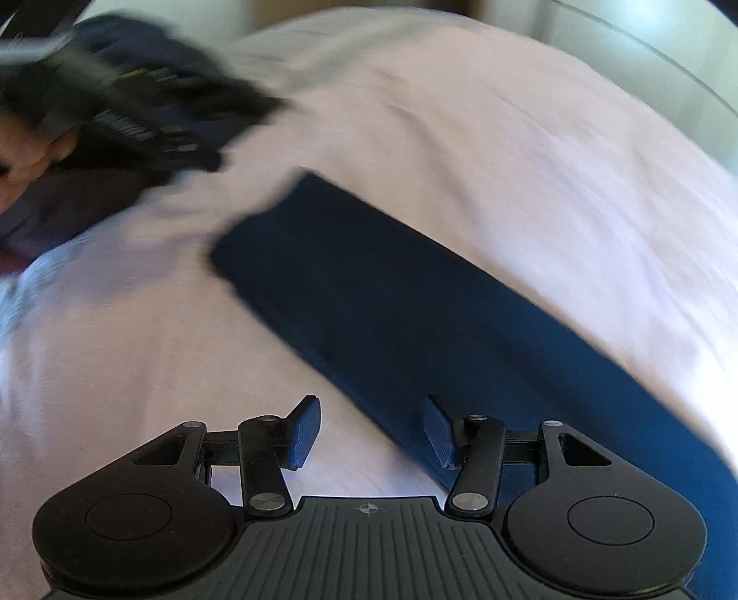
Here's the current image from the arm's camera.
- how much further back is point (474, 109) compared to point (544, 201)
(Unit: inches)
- 2.2 in.
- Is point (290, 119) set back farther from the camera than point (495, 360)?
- Yes.
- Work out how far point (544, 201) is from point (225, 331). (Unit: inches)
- 10.9 in.
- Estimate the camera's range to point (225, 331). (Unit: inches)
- 6.6 in.
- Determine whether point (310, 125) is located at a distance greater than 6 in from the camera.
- Yes.
